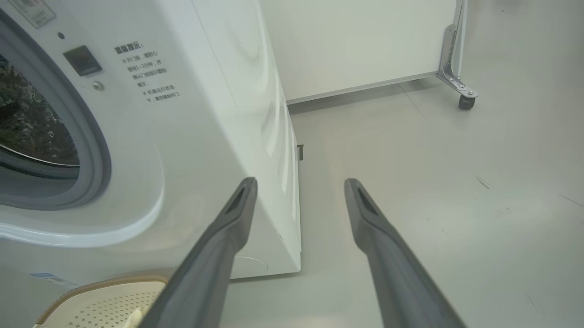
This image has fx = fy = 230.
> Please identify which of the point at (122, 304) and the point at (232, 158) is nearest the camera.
The point at (232, 158), it seems.
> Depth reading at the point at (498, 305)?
Estimated at 33.9 cm.
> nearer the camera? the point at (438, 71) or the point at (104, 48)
The point at (104, 48), I think.
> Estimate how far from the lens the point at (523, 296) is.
The camera is 33.8 cm from the point at (523, 296).
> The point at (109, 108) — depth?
The camera is 20.2 cm from the point at (109, 108).
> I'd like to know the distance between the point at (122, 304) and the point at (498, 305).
About 65.2 cm, straight-line.
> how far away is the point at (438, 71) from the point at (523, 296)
Best guess: 71.9 cm.
